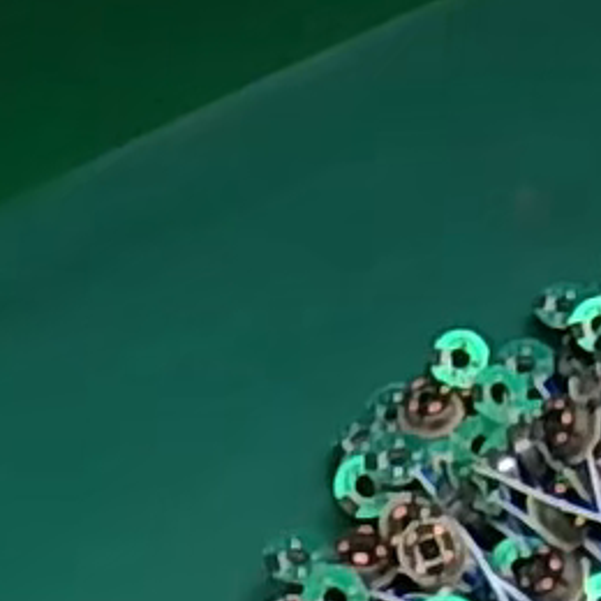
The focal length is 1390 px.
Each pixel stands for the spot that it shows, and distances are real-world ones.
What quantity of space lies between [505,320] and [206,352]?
94 mm

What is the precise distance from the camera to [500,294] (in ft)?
1.46

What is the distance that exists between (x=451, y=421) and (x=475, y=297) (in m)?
0.07

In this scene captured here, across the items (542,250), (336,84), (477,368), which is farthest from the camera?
(336,84)

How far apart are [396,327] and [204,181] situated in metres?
0.09

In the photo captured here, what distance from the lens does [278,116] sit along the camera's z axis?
49.9 centimetres

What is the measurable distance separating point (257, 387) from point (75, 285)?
73 mm

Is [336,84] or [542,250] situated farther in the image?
[336,84]

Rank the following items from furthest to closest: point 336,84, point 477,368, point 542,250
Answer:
point 336,84 → point 542,250 → point 477,368

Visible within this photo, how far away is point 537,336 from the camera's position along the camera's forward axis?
0.42 m

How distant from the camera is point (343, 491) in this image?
0.38 metres

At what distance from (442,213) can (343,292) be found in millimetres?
47

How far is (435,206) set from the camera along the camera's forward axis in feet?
1.56

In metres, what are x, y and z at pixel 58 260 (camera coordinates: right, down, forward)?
(-0.080, -0.013, 0.459)

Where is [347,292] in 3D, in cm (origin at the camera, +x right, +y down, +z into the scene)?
(1.6, -0.3, 45.4)

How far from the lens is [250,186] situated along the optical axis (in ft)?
1.58

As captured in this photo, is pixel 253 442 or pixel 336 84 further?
pixel 336 84

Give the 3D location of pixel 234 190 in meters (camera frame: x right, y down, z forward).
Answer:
(-0.023, -0.038, 0.481)

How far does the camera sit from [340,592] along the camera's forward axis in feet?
1.13

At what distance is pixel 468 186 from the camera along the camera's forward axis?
1.565 ft

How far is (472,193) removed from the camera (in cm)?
47.6
